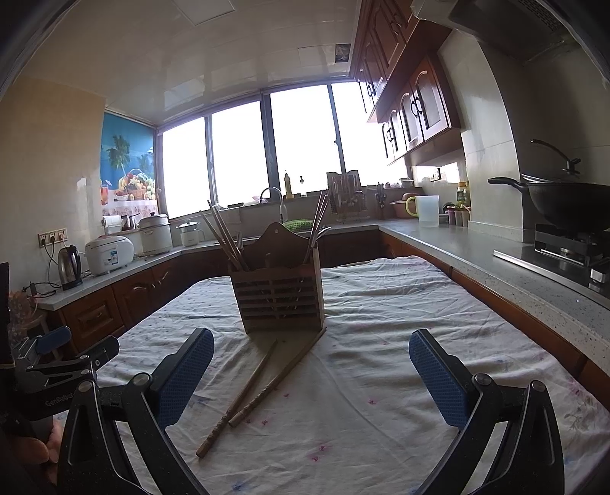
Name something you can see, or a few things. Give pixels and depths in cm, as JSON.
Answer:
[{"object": "tablecloth", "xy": [381, 324], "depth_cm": 37.2}, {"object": "wooden holder", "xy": [280, 297], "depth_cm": 38.2}]

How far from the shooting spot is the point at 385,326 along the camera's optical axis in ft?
1.19

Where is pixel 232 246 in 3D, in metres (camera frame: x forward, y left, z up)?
(0.393, 0.134, 0.026)

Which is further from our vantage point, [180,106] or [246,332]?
[180,106]

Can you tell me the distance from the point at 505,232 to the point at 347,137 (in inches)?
70.78

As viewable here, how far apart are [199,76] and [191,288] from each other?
191.7 cm

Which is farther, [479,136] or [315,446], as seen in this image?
[479,136]

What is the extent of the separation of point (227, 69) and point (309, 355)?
221.2cm

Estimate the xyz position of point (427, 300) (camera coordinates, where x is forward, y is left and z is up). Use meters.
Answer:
(0.424, -0.236, -0.079)

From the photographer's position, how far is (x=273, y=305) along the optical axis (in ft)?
1.27

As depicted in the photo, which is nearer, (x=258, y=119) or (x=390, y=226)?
(x=390, y=226)

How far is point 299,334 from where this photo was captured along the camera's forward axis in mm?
381

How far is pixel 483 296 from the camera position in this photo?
14.90 inches

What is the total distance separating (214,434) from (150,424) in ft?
0.65

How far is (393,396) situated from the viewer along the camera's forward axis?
213 mm

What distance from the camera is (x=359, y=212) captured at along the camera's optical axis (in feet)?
5.89

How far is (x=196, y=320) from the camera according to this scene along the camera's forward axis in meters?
0.48

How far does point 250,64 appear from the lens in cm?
142.5
